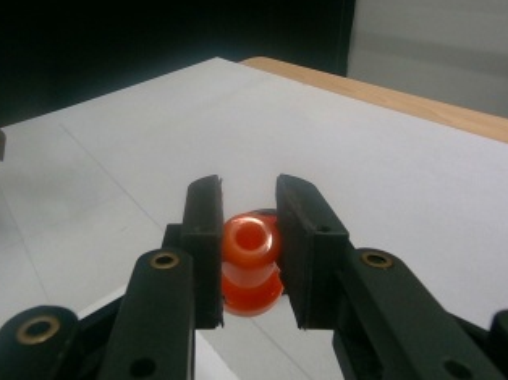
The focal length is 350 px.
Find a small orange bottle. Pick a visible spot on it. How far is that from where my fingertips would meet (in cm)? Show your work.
Where the fingertips would meet: at (245, 206), depth ≈ 11.2 cm
Small orange bottle: at (249, 278), depth ≈ 9.5 cm
Forward = object depth − fingertip depth = 9.5 − 11.2 = -1.7 cm
Right of the fingertips ≈ 0.0 cm
Down from the fingertips ≈ 1.9 cm
Distance = √(forward² + right² + down²) = √((-1.7)² + 0.0² + 1.9²) = 2.5 cm
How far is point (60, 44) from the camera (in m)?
0.596
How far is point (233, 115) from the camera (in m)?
0.426
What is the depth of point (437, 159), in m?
0.317
